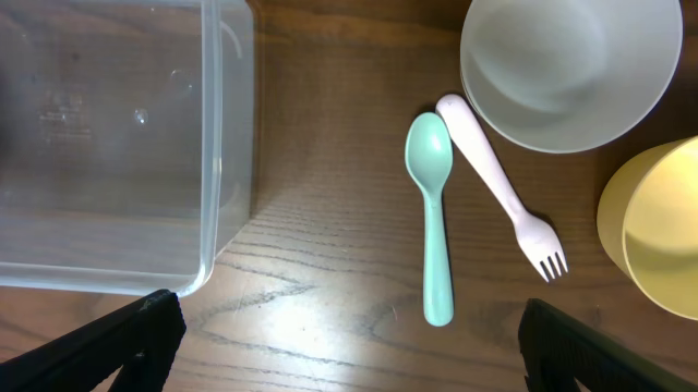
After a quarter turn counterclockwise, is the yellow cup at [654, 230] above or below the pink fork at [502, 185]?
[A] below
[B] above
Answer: B
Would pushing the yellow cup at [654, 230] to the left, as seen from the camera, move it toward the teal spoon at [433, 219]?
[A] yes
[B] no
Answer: A
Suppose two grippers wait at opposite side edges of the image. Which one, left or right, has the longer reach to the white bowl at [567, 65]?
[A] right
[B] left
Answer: B
